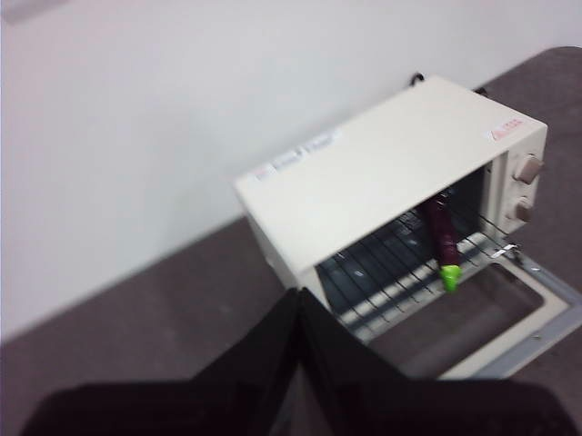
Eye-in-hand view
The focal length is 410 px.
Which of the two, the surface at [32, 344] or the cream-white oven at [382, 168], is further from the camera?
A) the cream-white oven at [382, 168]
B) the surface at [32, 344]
B) the surface at [32, 344]

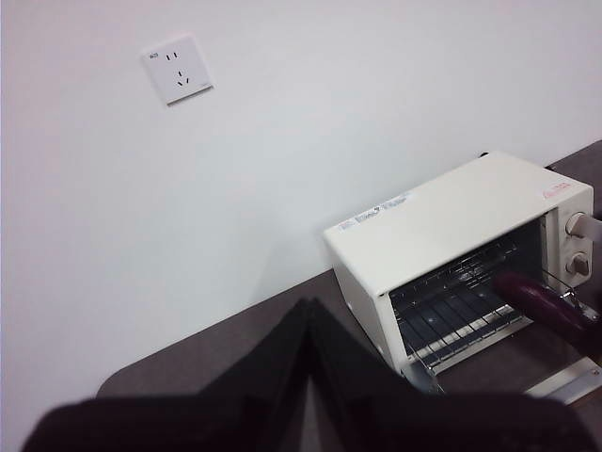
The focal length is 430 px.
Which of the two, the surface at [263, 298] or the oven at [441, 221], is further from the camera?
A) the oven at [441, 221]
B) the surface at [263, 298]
B) the surface at [263, 298]

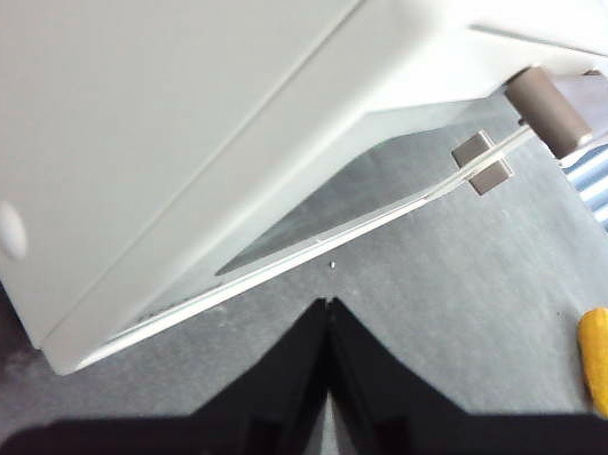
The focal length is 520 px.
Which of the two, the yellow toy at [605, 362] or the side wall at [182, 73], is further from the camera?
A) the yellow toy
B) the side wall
A) the yellow toy

